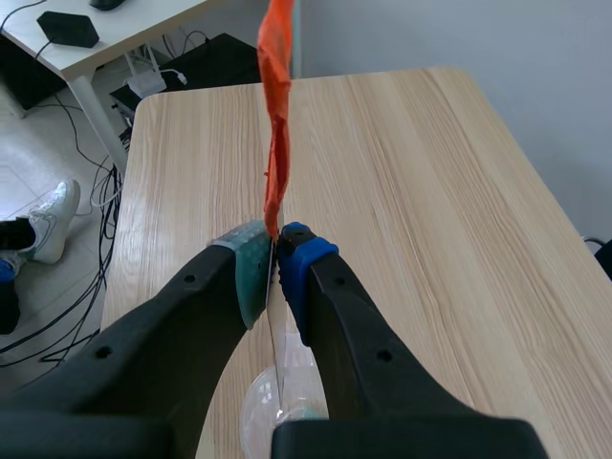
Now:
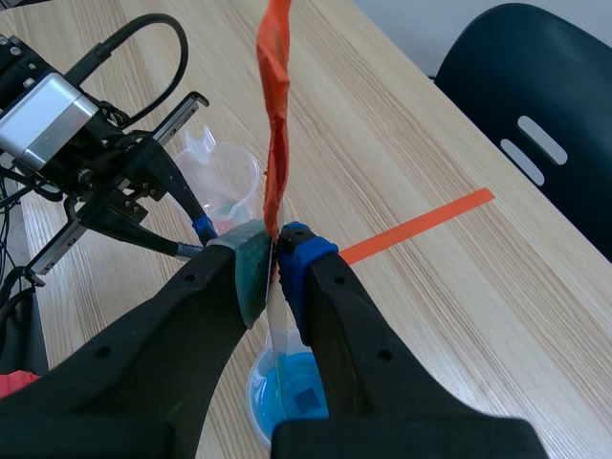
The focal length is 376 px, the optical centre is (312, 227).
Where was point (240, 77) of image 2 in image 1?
[361, 218]
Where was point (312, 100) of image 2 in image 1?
[441, 270]
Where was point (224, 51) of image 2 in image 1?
[350, 178]
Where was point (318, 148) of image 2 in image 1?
[438, 347]
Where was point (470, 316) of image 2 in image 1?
out of view
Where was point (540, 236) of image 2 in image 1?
out of view
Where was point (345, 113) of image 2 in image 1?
[481, 299]
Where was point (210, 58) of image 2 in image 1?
[333, 185]
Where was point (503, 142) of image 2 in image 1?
out of view
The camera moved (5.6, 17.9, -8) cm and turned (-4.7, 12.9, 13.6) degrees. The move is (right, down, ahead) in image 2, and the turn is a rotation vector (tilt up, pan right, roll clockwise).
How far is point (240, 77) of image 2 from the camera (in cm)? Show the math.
Same point in image 1: (361, 218)
Lens distortion: small
With the camera's turn undone = (361, 218) rotated by (4.7, -12.9, -13.6) degrees = (270, 186)
Shift in y = 186 − 77 = 109 px
Pixels from centre = 186 − 227 = -41 px
Depth = (focal length × move down − pixels from centre × move ahead) ÷ shift = (376 × 17.9 − (-41) × (-8)) ÷ 109 = (6730.4 − 328) ÷ 109 = 6402.4 ÷ 109 = 58.7 cm
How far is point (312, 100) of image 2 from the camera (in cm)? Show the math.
Same point in image 1: (441, 270)
Lens distortion: small
With the camera's turn undone = (441, 270) rotated by (4.7, -12.9, -13.6) degrees = (355, 218)
Shift in y = 218 − 100 = 118 px
Pixels from centre = 218 − 227 = -9 px
Depth = (focal length × move down − pixels from centre × move ahead) ÷ shift = (376 × 17.9 − (-9) × (-8)) ÷ 118 = (6730.4 − 72) ÷ 118 = 6658.4 ÷ 118 = 56.4 cm
